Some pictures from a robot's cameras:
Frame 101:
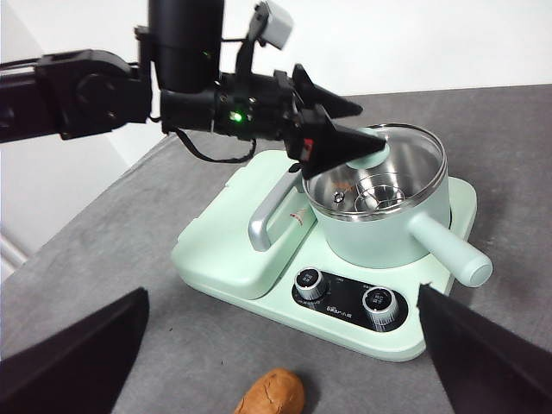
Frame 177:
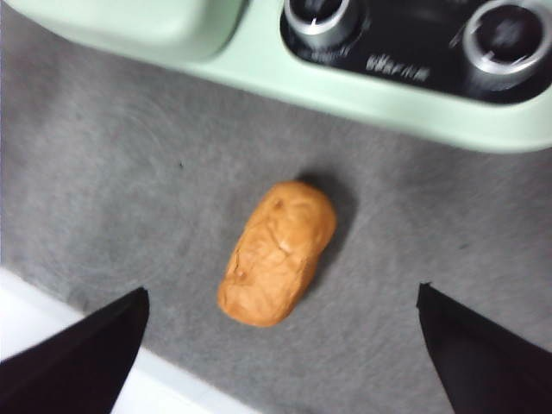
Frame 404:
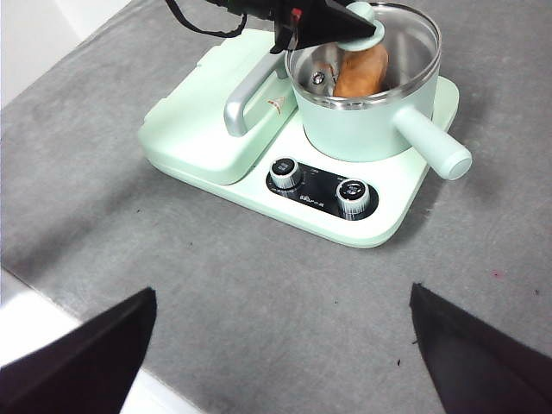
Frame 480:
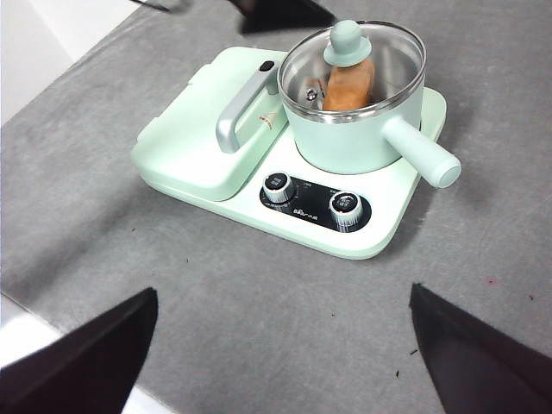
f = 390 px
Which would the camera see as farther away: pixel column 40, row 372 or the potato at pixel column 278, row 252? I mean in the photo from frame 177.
the potato at pixel column 278, row 252

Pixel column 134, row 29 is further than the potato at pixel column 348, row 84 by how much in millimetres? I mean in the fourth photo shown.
515 millimetres

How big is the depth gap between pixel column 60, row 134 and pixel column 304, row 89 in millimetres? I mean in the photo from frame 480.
301 millimetres

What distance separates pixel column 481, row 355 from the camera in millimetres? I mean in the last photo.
84 millimetres

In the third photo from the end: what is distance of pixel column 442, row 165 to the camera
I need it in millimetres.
232 millimetres

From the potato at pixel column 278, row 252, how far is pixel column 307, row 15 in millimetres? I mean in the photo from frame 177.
122 millimetres

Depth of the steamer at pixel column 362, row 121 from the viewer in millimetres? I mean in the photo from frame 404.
384 millimetres

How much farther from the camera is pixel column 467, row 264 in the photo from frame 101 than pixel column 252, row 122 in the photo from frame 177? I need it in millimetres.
59 millimetres

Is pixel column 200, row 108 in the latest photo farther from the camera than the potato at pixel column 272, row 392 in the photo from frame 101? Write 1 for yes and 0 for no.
1

